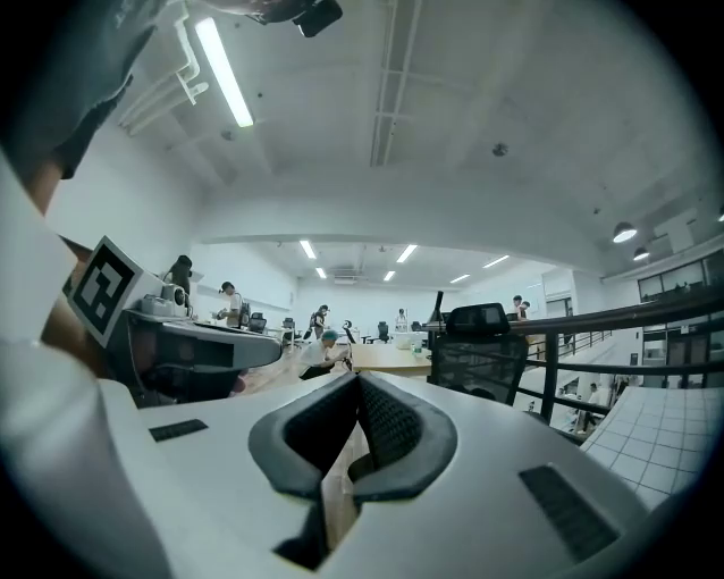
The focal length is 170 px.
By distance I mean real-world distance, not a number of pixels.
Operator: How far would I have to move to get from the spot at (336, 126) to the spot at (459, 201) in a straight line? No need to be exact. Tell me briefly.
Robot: ~2.1 metres
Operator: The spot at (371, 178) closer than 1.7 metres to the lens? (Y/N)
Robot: N
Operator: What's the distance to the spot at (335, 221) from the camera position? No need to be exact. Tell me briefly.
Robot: 2.2 metres, roughly.
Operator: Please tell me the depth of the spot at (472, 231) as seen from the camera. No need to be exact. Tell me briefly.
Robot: Somewhere near 2.3 metres.
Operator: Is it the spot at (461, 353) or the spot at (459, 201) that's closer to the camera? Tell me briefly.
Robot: Looks like the spot at (461, 353).
